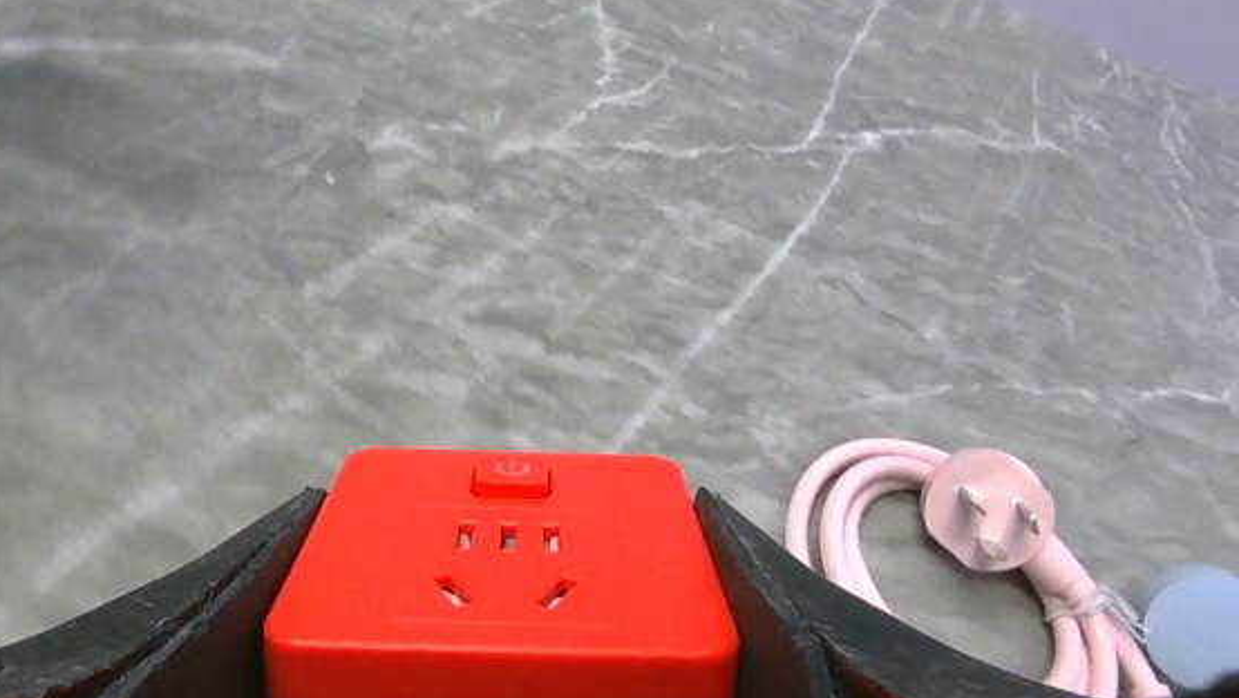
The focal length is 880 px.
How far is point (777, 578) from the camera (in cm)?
10.6
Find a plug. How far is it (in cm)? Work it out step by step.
Position in the image: (987, 508)
Endpoints: (941, 463), (1036, 558)
Apparent size = sqrt((1036 - 941)^2 + (558 - 463)^2) = 134 px
Real size ≈ 4.0 cm
Depth = focal length * real size / apparent size = 880 * 4.0 / 134 = 26.3 cm
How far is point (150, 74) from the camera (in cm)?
32.1
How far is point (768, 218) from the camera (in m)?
0.38
